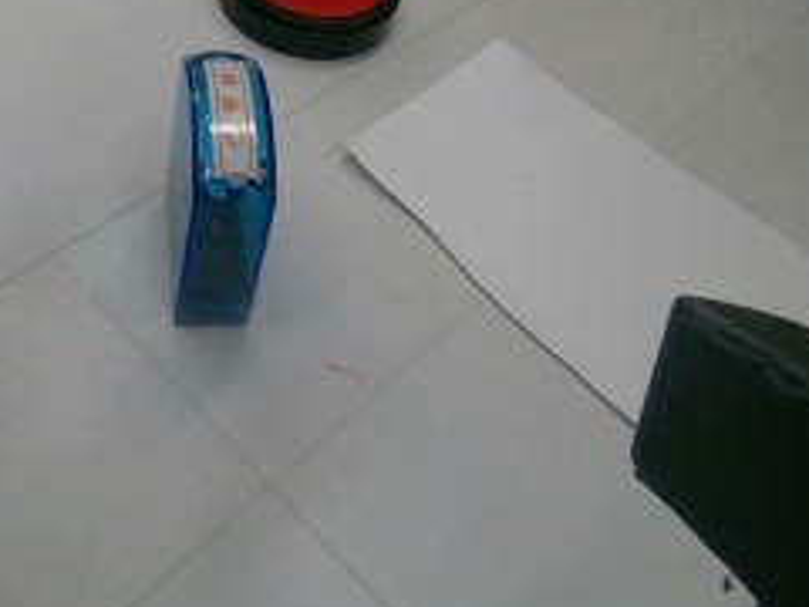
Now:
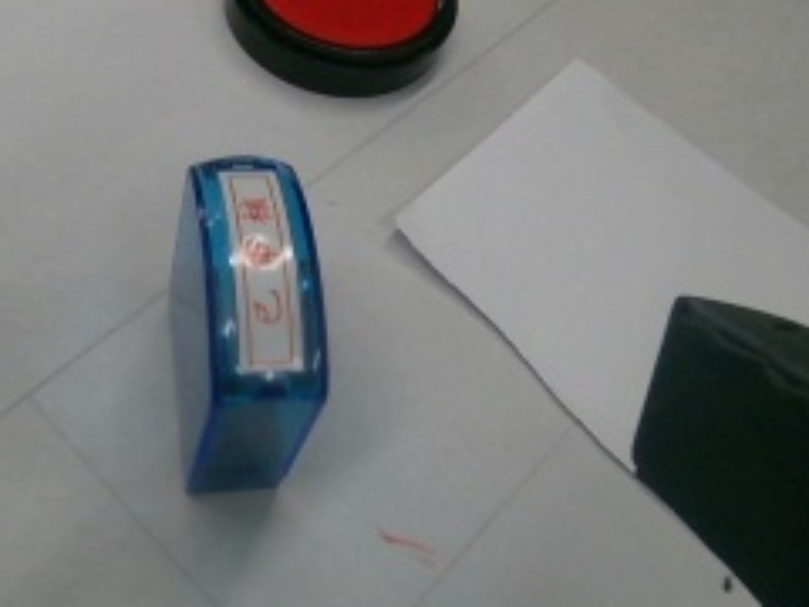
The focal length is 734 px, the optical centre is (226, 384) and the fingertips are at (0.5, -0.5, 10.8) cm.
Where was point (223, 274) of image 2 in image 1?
[205, 135]
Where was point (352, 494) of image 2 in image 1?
[305, 334]
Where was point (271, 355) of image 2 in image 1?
[236, 169]
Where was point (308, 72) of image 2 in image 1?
[279, 36]
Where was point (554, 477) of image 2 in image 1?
[466, 332]
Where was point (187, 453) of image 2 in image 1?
[174, 291]
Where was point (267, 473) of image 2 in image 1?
[237, 305]
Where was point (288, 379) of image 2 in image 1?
[247, 185]
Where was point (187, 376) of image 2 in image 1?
[176, 226]
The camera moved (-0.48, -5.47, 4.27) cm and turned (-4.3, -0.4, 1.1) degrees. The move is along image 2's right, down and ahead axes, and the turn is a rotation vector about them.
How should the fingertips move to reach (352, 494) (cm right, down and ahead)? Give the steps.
Same point in image 1: (305, 334)
Lens distortion: small
With the camera's turn undone = (305, 334) rotated by (4.3, 0.4, -1.1) degrees = (309, 277)
Shift in y = 277 - 494 = -217 px
Pixels from centre = 277 - 384 = -107 px
Depth = (focal length * move down - pixels from centre * move ahead) / shift = (734 * (-5.47) - (-107) * 4.27) / (-217) = (-4014.98 - (-456.89)) / (-217) = -3558.09 / (-217) = 16.4 cm
Right of the camera = (x - centre x) * depth / focal length = (352 - 226) * 16.4 / 734 = 2.8 cm
Down from the camera = (y - centre y) * depth / focal length = (494 - 384) * 16.4 / 734 = 2.5 cm
Offset = (right, down, depth) - fingertips = (2.8, 2.5, 16.4) - (0.5, -0.5, 10.8) = (2.3, 3.0, 5.6) cm
Between the fingers? no
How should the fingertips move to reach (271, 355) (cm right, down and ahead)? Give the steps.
Same point in image 1: (236, 169)
Lens distortion: small
With the camera's turn undone = (236, 169) rotated by (4.3, 0.4, -1.1) degrees = (237, 107)
Shift in y = 107 - 355 = -248 px
Pixels from centre = 107 - 384 = -277 px
Depth = (focal length * move down - pixels from centre * move ahead) / shift = (734 * (-5.47) - (-277) * 4.27) / (-248) = (-4014.98 - (-1182.79)) / (-248) = -2832.19 / (-248) = 11.4 cm
Right of the camera = (x - centre x) * depth / focal length = (271 - 226) * 11.4 / 734 = 0.7 cm
Down from the camera = (y - centre y) * depth / focal length = (355 - 384) * 11.4 / 734 = -0.5 cm
Offset = (right, down, depth) - fingertips = (0.7, -0.5, 11.4) - (0.5, -0.5, 10.8) = (0.2, 0.0, 0.6) cm
Between the fingers? maybe
